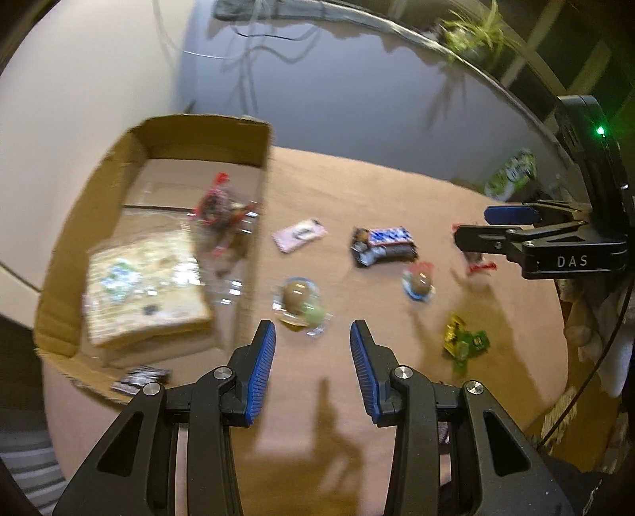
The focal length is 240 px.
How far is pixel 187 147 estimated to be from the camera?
0.772 feet

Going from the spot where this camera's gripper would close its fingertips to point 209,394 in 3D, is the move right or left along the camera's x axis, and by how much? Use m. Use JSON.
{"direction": "left", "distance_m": 0.032}

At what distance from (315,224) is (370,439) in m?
0.213

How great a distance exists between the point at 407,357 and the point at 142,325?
227 millimetres

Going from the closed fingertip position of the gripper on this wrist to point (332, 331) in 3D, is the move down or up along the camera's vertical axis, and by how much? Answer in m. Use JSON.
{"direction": "down", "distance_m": 0.023}

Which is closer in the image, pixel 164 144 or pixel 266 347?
pixel 266 347

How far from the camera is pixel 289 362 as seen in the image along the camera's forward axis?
0.186 metres

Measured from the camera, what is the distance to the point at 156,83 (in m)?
0.294

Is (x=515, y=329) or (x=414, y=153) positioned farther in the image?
(x=414, y=153)

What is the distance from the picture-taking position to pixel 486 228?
13.5 cm

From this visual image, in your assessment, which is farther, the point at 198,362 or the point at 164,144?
the point at 164,144

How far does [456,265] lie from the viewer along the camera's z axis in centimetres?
27.9

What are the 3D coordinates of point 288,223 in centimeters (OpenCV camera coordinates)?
(-2.4, -4.0, 24.2)

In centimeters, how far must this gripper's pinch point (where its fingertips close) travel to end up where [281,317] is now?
7.4

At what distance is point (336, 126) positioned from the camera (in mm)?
649

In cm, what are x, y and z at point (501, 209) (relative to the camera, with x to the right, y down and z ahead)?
(18.2, -5.3, 18.1)

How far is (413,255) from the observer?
0.256m

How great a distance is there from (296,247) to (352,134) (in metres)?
0.605

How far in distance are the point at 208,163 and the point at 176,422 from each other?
0.267m

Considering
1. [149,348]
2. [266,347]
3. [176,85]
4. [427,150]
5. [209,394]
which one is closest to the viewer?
[209,394]

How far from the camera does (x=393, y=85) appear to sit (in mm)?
516

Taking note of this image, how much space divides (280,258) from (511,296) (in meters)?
0.347

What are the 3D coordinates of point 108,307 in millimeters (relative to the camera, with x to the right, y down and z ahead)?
(-151, 32, 131)

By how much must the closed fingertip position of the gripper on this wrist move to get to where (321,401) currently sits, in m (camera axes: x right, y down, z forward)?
(0.007, 0.077, 0.046)

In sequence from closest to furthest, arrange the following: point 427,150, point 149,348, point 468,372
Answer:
1. point 149,348
2. point 468,372
3. point 427,150

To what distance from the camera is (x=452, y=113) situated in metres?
0.567

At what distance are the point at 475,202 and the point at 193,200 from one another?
44.2 cm
